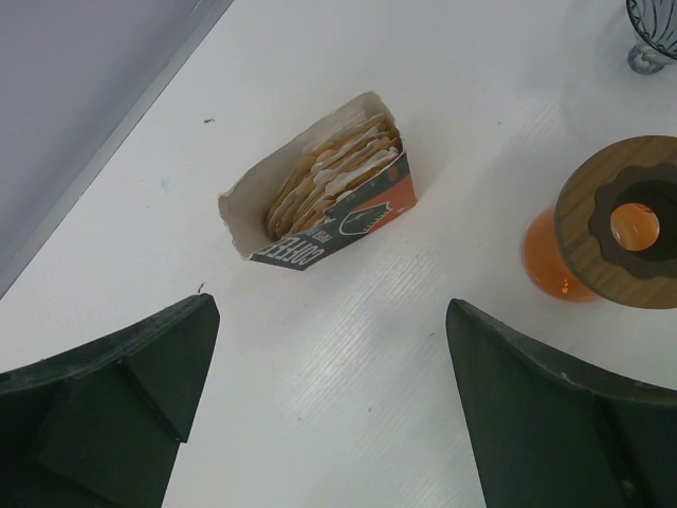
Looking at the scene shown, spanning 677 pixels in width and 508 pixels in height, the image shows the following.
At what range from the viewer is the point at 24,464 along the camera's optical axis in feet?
0.21

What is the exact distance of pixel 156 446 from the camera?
10.3 cm

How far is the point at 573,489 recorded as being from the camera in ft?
0.23

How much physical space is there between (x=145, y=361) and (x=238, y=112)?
398 millimetres

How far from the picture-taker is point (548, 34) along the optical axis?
1.286 ft

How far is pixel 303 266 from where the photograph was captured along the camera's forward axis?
0.40m

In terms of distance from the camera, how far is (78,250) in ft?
1.53

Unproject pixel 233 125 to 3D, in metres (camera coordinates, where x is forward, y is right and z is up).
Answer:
(0.445, -0.118, 0.143)

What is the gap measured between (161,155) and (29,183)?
151 millimetres

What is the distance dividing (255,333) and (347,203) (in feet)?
0.63

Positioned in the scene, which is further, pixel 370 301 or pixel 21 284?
pixel 21 284

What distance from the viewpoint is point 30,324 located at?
470mm

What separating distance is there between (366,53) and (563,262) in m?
0.29

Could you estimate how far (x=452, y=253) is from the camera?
38.9 cm

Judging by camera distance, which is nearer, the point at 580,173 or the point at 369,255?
the point at 580,173

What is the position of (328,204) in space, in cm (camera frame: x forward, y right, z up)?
(30.0, -1.1, 3.8)

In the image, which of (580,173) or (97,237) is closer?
(580,173)
